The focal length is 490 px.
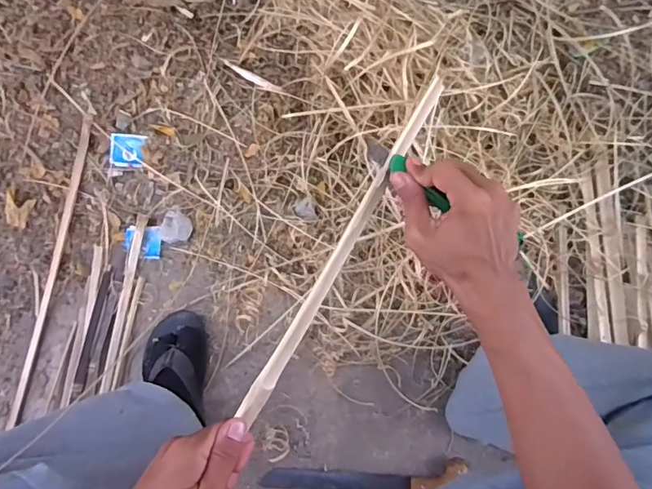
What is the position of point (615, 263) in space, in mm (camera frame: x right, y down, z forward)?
(511, 33, 819)

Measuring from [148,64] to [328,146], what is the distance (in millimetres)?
369

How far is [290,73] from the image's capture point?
932 mm

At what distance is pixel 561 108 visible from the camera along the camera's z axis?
2.804 feet

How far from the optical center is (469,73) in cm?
79.2

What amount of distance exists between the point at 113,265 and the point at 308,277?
0.345 meters

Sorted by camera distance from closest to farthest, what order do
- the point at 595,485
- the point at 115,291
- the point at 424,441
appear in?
the point at 595,485
the point at 424,441
the point at 115,291

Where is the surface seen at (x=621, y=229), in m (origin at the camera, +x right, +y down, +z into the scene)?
(0.529, -0.026, 0.831)

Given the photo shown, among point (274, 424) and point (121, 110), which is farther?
point (121, 110)

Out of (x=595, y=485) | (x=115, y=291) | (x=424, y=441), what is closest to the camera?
(x=595, y=485)

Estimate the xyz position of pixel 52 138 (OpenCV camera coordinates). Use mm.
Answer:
(-492, -192, 919)

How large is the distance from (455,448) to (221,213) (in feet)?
1.877

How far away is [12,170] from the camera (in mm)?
913

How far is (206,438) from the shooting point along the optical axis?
1.201ft

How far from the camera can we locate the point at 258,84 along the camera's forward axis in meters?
0.917

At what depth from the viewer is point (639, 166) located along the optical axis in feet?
2.807

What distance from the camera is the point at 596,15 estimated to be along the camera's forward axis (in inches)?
34.64

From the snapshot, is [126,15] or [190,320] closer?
[190,320]

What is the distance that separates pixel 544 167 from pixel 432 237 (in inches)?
22.96

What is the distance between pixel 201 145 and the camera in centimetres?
91.7

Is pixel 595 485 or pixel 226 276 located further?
pixel 226 276

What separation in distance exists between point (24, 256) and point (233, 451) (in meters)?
0.720

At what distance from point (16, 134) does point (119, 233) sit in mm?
255
